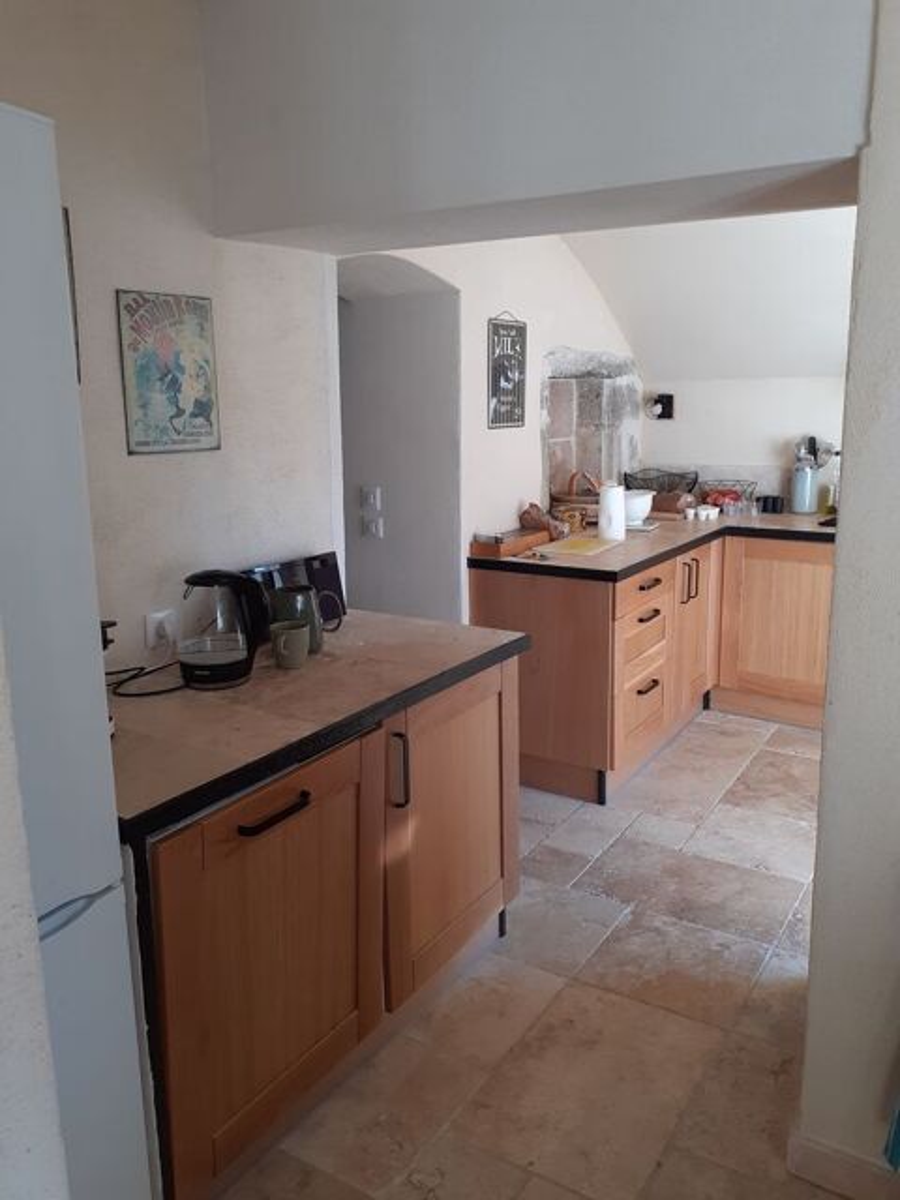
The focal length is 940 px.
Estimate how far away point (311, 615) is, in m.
2.267
